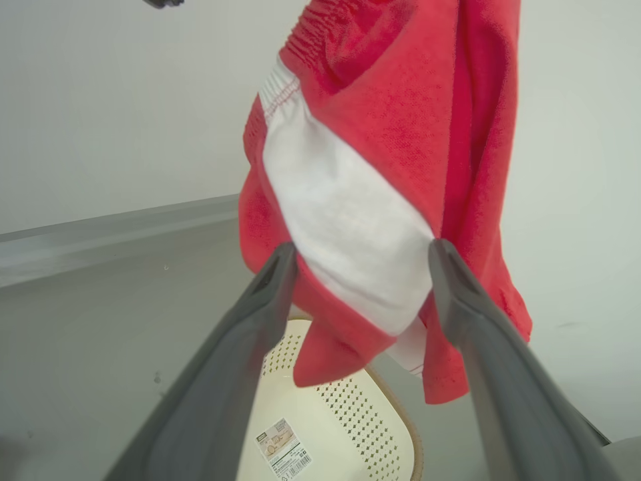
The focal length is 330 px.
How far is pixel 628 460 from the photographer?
1.260 ft

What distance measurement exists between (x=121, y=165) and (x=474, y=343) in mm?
783

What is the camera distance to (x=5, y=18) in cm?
47.8

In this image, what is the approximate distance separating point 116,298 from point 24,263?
181 millimetres

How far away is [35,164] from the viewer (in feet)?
2.023

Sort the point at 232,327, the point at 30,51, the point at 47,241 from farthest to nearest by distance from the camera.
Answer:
the point at 47,241 → the point at 30,51 → the point at 232,327

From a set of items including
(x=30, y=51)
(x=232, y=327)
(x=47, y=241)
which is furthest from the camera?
(x=47, y=241)

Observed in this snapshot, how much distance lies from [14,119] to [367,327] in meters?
0.706

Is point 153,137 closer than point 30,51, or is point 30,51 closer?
point 30,51

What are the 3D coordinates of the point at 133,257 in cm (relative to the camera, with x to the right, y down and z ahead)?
(-41.7, 3.9, 76.7)

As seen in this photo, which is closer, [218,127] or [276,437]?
[276,437]

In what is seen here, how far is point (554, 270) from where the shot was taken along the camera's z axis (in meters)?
0.680

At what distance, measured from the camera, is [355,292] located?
12.4 cm

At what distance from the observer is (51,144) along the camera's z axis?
612 mm

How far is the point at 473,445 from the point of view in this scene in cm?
63.8

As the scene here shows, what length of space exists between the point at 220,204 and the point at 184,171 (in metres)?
0.134

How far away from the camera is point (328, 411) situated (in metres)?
0.604

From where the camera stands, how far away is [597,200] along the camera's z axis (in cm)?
60.0

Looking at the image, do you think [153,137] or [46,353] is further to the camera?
[153,137]

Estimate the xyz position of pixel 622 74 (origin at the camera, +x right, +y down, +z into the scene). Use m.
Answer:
(0.532, -0.296, 0.545)

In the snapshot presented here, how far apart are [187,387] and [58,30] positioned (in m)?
0.686

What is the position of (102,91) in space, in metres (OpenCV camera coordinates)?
(-0.376, -0.257, 0.609)

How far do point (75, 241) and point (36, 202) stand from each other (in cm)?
9.5
